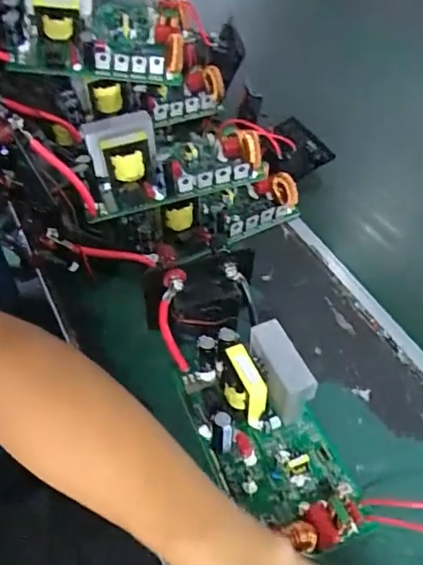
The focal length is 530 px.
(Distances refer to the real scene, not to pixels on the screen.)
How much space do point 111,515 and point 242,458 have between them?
12.9 centimetres

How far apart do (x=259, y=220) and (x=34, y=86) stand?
30.8 centimetres

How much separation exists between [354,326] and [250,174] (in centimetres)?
18.9

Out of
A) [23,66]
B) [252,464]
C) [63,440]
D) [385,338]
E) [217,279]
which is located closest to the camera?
[63,440]

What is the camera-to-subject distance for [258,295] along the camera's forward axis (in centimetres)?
52.9

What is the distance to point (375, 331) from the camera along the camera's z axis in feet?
1.667

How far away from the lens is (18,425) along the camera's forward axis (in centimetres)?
32.0

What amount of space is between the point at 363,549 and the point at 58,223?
39.4 cm

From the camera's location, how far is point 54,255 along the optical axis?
49.9 cm

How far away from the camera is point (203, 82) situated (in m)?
0.658

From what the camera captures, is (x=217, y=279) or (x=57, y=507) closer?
(x=217, y=279)

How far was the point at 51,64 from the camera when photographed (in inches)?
23.50

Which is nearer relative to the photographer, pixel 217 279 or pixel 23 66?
pixel 217 279

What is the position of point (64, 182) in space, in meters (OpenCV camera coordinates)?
(-0.138, -0.094, 0.499)

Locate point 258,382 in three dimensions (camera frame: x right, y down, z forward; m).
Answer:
(0.037, 0.079, 0.413)

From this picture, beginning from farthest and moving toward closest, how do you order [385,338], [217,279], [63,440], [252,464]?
1. [385,338]
2. [217,279]
3. [252,464]
4. [63,440]

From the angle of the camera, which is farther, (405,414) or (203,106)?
(203,106)

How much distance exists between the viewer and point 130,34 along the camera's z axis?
62.7 centimetres

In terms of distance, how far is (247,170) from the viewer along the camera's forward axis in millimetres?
548

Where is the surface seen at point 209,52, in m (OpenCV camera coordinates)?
(-0.002, -0.303, 0.716)

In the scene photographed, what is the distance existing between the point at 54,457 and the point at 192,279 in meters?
0.194

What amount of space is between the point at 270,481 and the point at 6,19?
529 millimetres

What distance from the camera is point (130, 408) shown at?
1.080 feet
